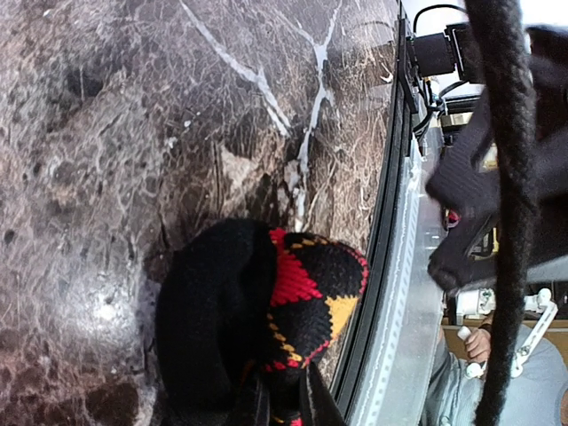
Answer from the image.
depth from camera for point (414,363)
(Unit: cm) Roughly 35 centimeters.
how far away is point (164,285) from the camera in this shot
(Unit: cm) 8 centimeters from the camera.
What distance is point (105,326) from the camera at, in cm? Point (105,326) sits about 6 centimeters away.
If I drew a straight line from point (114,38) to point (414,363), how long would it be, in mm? ~442 millimeters
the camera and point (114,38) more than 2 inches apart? yes
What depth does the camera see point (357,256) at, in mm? About 91 millimeters from the camera.
